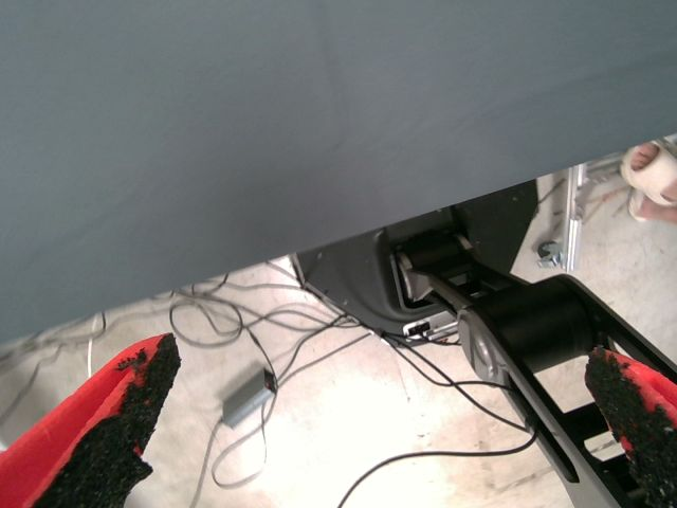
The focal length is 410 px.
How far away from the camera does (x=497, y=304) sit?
24.35 inches

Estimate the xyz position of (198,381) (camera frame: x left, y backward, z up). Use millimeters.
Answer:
(567, -1586, -470)

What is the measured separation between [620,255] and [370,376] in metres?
1.130

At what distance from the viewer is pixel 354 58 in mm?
253

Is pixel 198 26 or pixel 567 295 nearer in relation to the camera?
pixel 198 26

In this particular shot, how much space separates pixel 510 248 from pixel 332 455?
134.0 centimetres

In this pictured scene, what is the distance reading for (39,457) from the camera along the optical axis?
6.5cm

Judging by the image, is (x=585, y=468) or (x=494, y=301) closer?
(x=585, y=468)

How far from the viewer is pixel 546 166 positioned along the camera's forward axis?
1.042ft

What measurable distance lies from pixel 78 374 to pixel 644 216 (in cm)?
211.5

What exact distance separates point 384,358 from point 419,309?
64.0 centimetres

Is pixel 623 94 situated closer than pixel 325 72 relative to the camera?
No

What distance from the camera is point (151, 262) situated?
0.282 metres

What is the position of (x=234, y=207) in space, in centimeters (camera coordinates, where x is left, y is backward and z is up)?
(7.5, -27.8, 3.5)

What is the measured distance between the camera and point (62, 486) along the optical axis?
59 millimetres

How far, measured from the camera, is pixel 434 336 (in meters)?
1.159

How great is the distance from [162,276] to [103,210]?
0.058 meters

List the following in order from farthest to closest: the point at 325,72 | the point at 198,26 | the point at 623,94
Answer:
the point at 623,94 → the point at 325,72 → the point at 198,26

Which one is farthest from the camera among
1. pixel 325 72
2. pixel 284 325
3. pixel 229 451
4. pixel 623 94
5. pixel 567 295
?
pixel 229 451

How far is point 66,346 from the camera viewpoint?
54.22 inches

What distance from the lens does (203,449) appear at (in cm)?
175.0

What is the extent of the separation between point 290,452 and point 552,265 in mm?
1376

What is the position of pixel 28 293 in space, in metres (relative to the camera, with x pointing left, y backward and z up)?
(0.212, -0.272, -0.023)
